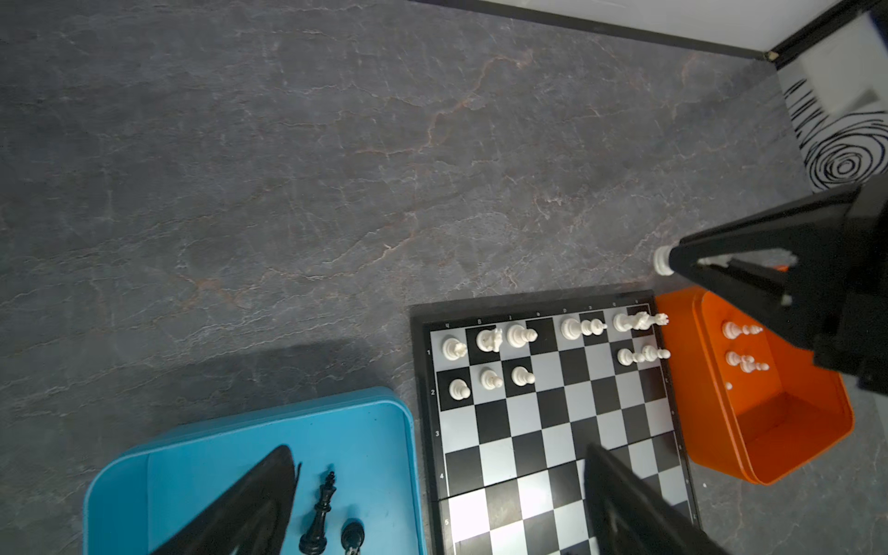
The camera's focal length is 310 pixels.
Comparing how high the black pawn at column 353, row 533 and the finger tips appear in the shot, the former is lower.
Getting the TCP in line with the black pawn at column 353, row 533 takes 6.6 centimeters left and 17.9 centimeters down.
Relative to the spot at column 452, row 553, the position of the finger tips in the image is higher.
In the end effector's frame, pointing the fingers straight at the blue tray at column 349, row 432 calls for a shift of 7.3 centimeters left and 13.0 centimeters down.
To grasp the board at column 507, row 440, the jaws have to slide right.
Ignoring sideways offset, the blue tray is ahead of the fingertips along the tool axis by 11.7 centimeters.
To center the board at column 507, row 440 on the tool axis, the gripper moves 6.1 centimeters right and 15.5 centimeters down.
